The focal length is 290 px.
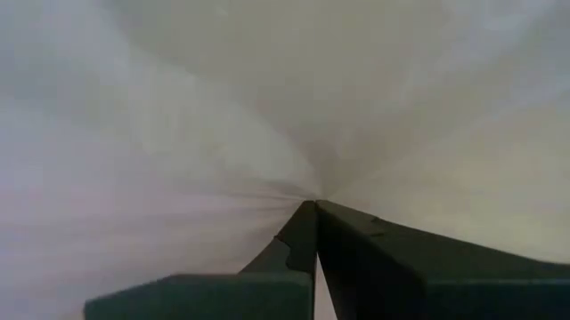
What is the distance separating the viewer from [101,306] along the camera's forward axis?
3.8 cm

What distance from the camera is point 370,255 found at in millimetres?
61

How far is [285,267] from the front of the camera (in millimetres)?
60

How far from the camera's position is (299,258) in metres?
0.064

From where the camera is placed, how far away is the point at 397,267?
0.165 ft

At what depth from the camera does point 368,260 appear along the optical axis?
0.062 meters

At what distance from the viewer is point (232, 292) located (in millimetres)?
35
